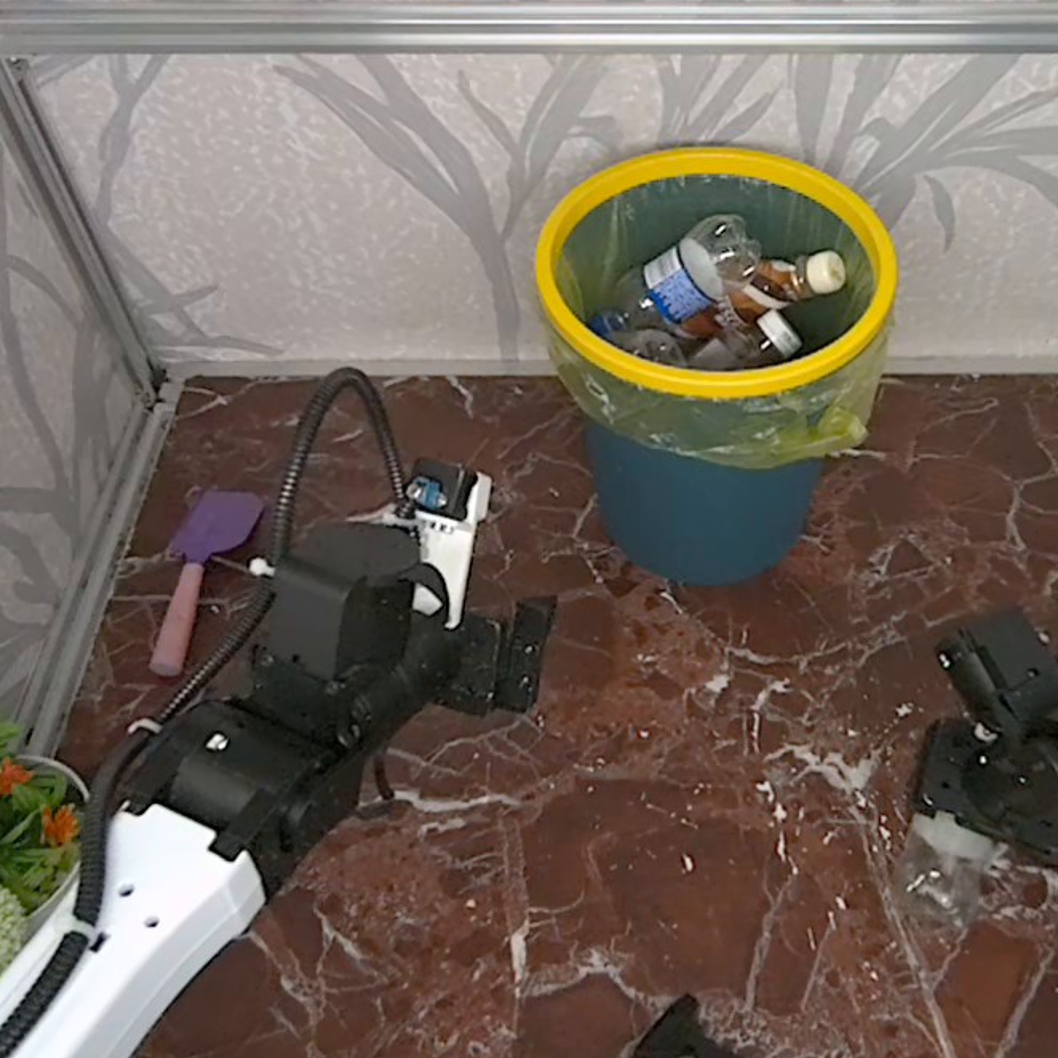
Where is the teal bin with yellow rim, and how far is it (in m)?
(715, 355), 0.998 m
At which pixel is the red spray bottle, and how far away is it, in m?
(675, 1050), 0.801 m
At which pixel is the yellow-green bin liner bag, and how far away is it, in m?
(729, 344), 0.992 m
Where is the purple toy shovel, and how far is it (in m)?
(210, 521), 1.093 m
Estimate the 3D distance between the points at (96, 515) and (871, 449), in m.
0.782
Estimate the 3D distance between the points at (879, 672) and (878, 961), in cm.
24.4
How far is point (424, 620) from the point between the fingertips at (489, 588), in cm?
11.4
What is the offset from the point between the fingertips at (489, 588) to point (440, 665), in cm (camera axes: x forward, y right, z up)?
-11.8, -1.1, -3.2
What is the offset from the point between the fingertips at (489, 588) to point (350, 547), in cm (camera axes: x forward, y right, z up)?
-19.9, -4.1, 4.0
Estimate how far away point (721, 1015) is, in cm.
83.0
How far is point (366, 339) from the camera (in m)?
1.258
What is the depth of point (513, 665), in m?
0.697
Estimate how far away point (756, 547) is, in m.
1.098
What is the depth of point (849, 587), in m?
1.069
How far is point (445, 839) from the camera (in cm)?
91.7
